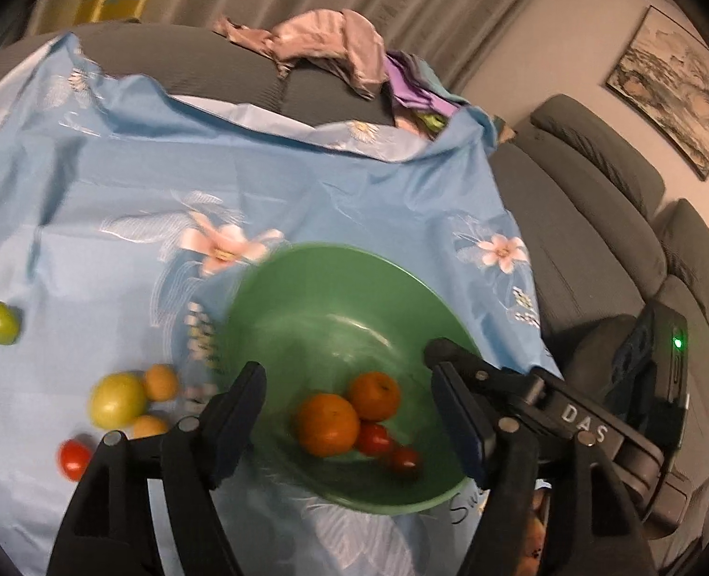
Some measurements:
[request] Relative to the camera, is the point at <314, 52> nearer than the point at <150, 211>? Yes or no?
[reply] No.
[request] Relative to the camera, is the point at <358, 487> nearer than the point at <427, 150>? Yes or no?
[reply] Yes.
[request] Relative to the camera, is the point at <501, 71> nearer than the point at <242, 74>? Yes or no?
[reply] No.
